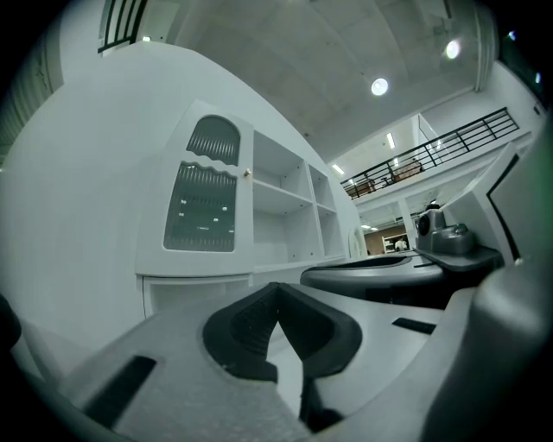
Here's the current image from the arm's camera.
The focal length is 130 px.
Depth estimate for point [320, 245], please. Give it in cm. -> ~64.2 cm
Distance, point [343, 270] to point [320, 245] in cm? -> ~59.5 cm
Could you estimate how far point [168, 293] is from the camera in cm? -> ~34.6 cm
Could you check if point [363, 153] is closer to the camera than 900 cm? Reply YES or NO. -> YES
